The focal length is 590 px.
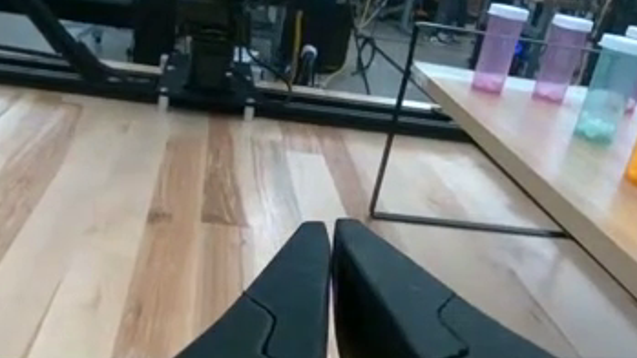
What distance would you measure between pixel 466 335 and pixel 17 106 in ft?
2.231

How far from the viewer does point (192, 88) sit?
73.5 centimetres

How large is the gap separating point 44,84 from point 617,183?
640mm

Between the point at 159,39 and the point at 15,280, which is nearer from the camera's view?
the point at 15,280

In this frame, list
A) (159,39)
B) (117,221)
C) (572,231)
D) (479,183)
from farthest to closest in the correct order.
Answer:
(159,39), (479,183), (117,221), (572,231)

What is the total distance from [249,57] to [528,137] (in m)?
0.485

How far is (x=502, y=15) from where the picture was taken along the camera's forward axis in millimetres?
429

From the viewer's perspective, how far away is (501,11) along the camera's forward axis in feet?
1.419

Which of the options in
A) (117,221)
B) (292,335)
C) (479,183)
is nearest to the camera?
(292,335)

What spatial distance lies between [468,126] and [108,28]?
920mm

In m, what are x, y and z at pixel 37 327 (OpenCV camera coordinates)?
(-0.164, 0.087, 0.338)

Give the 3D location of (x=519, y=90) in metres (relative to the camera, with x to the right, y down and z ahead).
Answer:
(0.154, -0.069, 0.467)

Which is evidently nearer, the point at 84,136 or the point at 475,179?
the point at 84,136

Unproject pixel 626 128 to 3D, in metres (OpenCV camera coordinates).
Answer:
(0.208, -0.035, 0.416)

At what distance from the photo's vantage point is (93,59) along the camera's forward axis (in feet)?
2.323

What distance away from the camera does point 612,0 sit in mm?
3822

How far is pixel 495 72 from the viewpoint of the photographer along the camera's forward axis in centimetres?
44.3

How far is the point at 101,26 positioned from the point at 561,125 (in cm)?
93.2

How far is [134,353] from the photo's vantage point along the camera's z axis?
1.105ft

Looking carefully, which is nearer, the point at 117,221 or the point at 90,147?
the point at 117,221

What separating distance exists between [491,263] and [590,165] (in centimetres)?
20.5

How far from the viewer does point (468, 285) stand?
47.8cm

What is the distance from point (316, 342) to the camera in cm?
6.5
